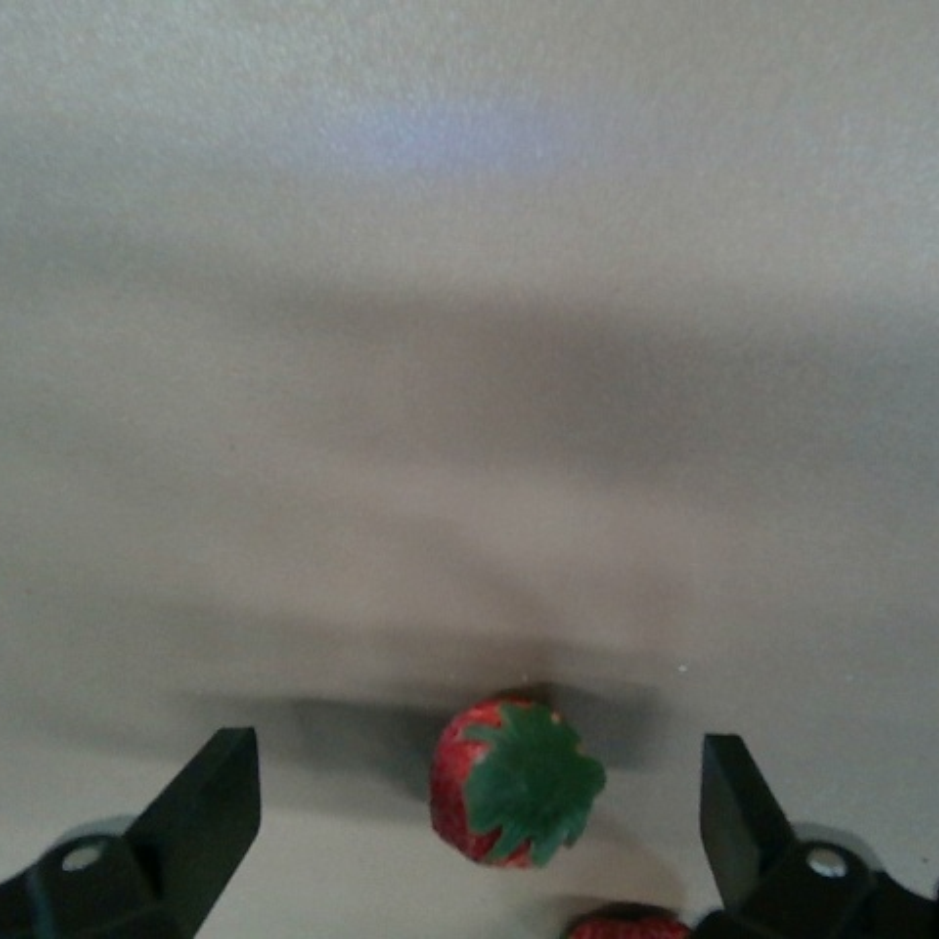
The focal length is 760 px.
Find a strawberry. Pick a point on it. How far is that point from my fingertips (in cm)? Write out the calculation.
Where the fingertips would meet: pixel (487, 748), depth ≈ 16.4 cm
Strawberry: pixel (517, 783), depth ≈ 13.7 cm
Ahead = object depth - fingertip depth = 13.7 - 16.4 = -2.7 cm
Right of the fingertips ≈ 0.7 cm
Down from the fingertips ≈ -0.3 cm
Straight-line distance = sqrt(ahead^2 + right^2 + down^2) = sqrt((-2.7)^2 + 0.7^2 + (-0.3)^2) = 2.8 cm
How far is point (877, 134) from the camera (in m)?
0.12
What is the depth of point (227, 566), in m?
0.15
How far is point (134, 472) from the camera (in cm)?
13.9
